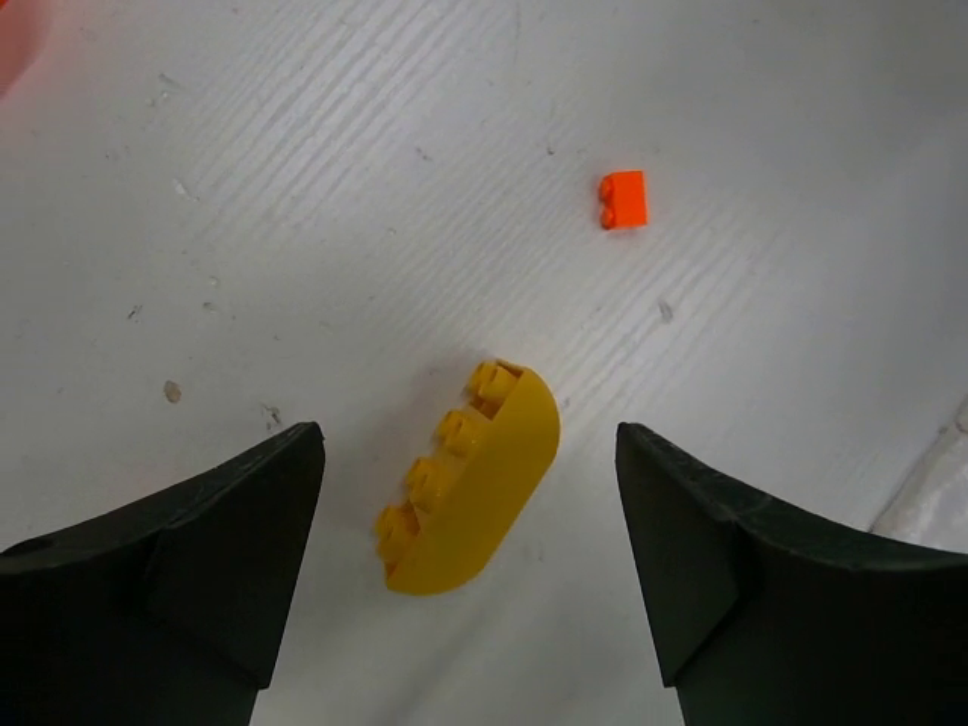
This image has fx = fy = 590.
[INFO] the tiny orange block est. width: 13 mm.
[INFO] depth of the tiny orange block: 171 mm.
